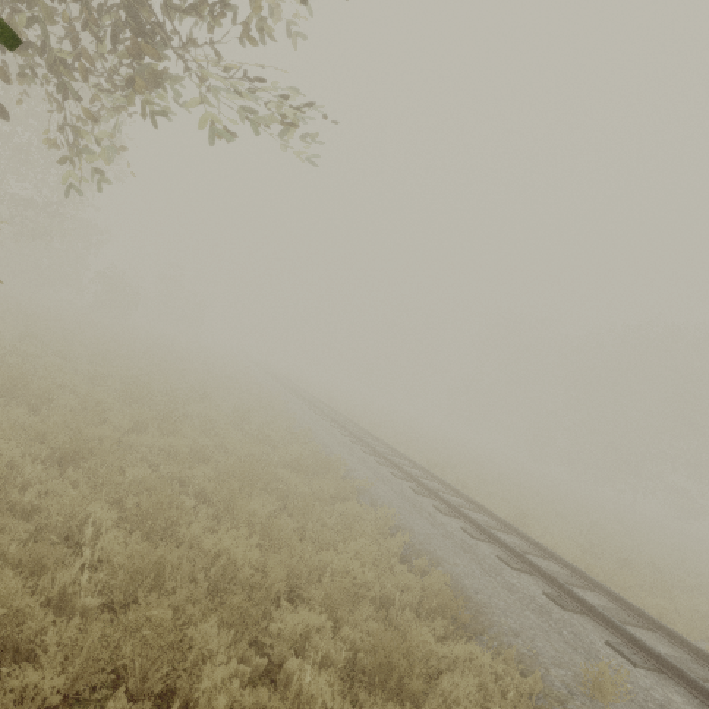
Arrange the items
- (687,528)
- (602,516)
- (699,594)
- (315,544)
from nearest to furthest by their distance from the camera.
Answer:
1. (315,544)
2. (699,594)
3. (602,516)
4. (687,528)

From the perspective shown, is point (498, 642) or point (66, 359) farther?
point (66, 359)

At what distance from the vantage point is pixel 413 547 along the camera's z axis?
28.2 feet

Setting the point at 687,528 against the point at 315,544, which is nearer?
the point at 315,544

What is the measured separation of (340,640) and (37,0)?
730 centimetres

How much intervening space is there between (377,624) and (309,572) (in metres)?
1.17

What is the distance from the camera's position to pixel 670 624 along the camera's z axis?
10.1 meters

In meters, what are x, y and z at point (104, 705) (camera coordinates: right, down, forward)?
(-1.87, 2.63, 3.28)

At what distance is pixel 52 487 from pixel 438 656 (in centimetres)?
510

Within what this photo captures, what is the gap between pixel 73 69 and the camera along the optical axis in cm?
529

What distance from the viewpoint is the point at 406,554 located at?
8.42 meters

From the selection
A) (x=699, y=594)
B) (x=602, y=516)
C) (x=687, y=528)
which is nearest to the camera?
(x=699, y=594)

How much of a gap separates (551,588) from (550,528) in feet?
33.5

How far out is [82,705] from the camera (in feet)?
10.5

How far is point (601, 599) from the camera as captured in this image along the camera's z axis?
8.87m

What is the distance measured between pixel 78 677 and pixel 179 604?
3.71ft

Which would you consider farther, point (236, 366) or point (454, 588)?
point (236, 366)

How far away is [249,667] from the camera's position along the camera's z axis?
4.20 meters

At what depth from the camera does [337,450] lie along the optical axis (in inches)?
587

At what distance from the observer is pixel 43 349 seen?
42.4ft
